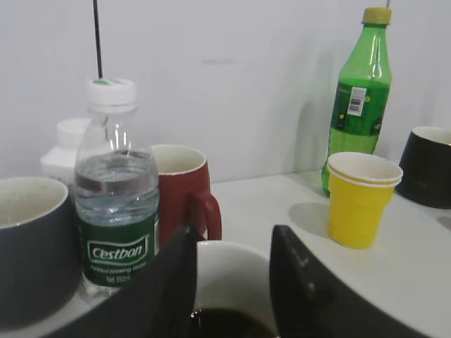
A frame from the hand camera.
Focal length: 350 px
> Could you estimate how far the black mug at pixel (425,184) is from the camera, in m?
Approx. 0.451 m.
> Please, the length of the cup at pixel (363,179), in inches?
Approx. 4.0 in.
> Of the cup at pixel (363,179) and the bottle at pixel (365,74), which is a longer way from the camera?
The bottle.
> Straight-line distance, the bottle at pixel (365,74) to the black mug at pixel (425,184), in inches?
Approx. 6.7 in.
